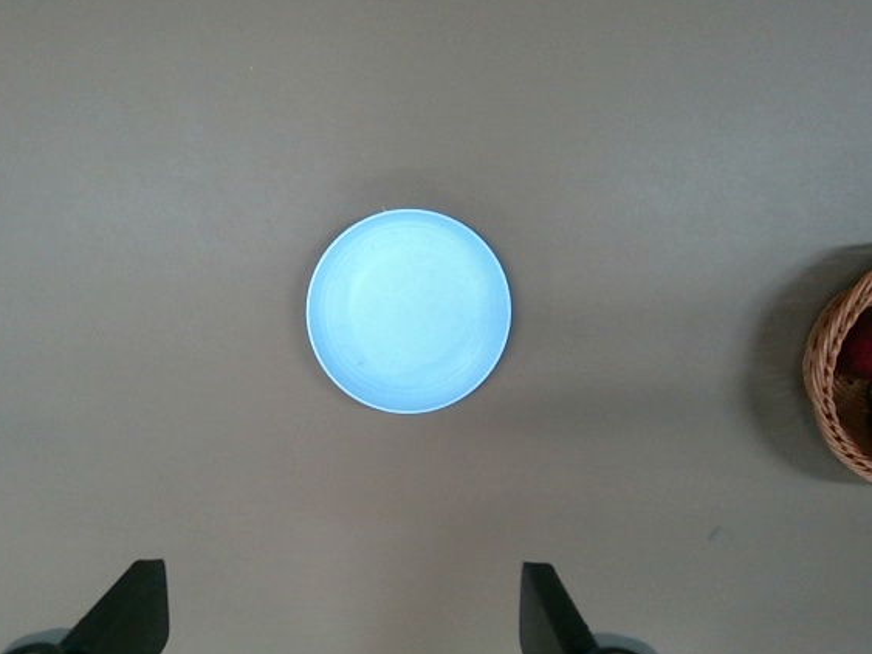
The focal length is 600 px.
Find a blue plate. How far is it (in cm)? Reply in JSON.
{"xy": [409, 312], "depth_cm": 60.5}
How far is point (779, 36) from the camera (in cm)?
55.3
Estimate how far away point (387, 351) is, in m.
0.612
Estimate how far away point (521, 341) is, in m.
0.613
